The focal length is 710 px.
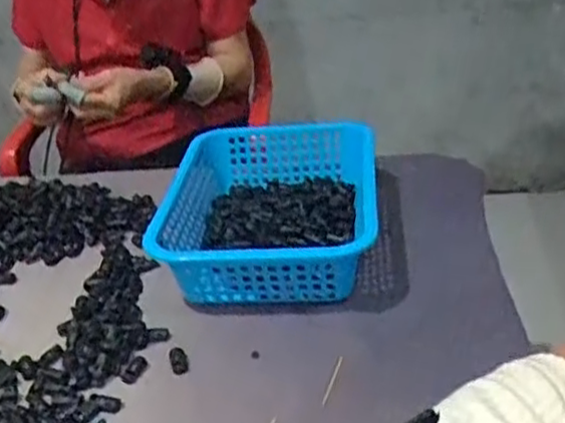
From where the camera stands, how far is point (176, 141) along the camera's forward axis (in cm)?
103.5

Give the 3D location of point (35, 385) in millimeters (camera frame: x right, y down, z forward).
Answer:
(-216, 152, 612)

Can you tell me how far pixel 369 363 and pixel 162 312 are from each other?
0.207 meters

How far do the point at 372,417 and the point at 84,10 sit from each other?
84.0 cm

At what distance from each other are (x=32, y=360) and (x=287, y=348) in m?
0.234

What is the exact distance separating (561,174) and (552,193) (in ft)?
0.331

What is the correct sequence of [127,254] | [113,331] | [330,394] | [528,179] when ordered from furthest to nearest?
[528,179] → [127,254] → [113,331] → [330,394]

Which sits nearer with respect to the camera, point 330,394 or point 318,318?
point 330,394

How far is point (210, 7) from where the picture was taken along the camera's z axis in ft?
3.546

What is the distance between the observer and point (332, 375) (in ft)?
1.983

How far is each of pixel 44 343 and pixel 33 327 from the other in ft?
0.104

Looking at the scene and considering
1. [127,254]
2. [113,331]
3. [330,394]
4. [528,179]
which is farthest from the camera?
[528,179]

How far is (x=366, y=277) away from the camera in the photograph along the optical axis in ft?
2.365

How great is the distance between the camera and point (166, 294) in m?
0.706

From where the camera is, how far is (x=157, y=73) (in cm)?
99.4

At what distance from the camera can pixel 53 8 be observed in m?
1.145

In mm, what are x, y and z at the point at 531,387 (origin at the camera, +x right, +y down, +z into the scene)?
(99, 70, 282)

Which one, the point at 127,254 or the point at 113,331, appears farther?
the point at 127,254

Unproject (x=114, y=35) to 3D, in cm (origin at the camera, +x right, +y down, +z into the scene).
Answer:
(-26.8, -28.2, 112.4)

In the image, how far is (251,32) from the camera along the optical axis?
3.615 feet

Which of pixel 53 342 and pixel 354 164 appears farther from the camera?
pixel 354 164

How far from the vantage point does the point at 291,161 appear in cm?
90.1

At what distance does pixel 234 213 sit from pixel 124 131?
1.088 feet
